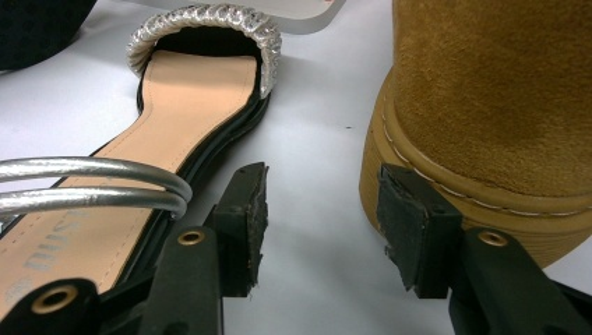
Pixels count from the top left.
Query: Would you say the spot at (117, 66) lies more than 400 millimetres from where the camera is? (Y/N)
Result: N
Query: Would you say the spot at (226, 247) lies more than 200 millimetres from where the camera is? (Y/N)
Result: N
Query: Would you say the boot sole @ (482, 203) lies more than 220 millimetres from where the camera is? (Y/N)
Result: N
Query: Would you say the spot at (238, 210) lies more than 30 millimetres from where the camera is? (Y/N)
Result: Y
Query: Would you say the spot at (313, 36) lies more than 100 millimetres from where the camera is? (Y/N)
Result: Y
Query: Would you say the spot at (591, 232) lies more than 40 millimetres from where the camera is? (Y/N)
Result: Y
